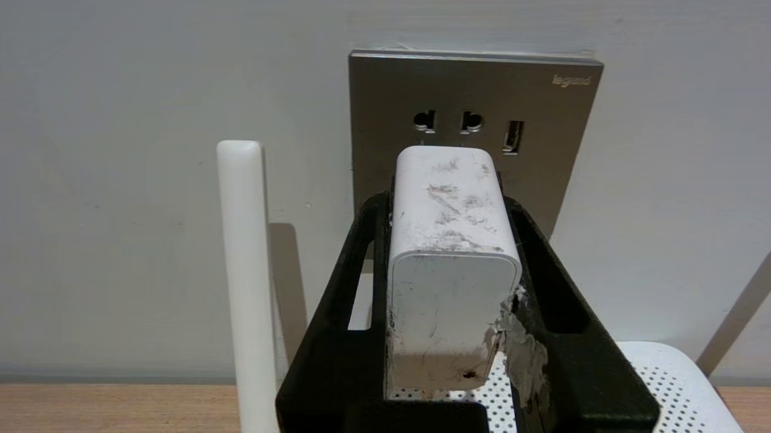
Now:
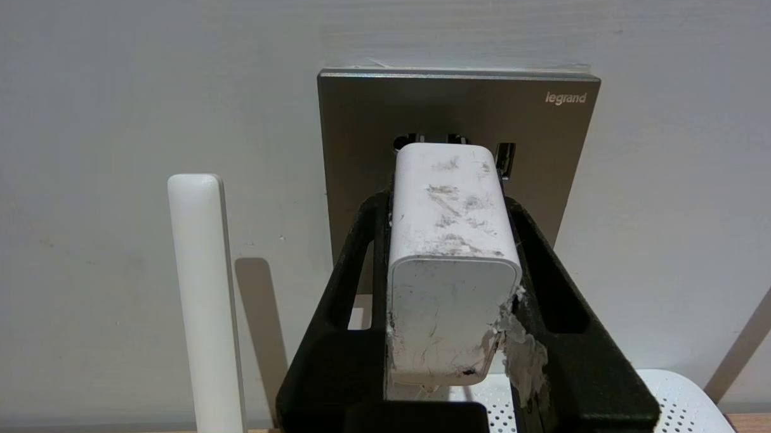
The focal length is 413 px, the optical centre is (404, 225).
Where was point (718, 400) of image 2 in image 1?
[710, 374]
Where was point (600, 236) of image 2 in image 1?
[600, 211]
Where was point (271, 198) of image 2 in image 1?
[301, 168]
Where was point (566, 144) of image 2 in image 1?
[570, 124]
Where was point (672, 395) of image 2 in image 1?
[666, 367]
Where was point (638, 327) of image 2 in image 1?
[634, 300]
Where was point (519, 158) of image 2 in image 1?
[527, 135]
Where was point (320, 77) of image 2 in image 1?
[350, 57]
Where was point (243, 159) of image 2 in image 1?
[277, 131]
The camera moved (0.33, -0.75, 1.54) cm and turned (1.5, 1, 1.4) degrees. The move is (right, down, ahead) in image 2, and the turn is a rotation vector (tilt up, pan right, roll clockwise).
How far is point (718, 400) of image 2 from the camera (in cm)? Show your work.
Match in image 1: (710, 374)
Lens distortion: small
With the camera's turn undone = (710, 374) rotated by (-1.5, -1, -1.4) degrees = (705, 377)
Disparity in y = 377 − 400 = -23 px
Pixels from centre = 377 − 225 = 152 px
Depth = (focal length × move down − pixels from centre × move ahead) ÷ disparity = (413 × (-0.75) − 152 × 1.54) ÷ (-23) = (-309.75 − 234.08) ÷ (-23) = -543.83 ÷ (-23) = 23.6 cm
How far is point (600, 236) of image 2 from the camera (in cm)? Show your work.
Match in image 1: (600, 211)
Lens distortion: small
With the camera's turn undone = (600, 211) rotated by (-1.5, -1, -1.4) degrees = (591, 217)
Disparity in y = 217 − 236 = -19 px
Pixels from centre = 217 − 225 = -8 px
Depth = (focal length × move down − pixels from centre × move ahead) ÷ disparity = (413 × (-0.75) − (-8) × 1.54) ÷ (-19) = (-309.75 − (-12.32)) ÷ (-19) = -297.43 ÷ (-19) = 15.7 cm
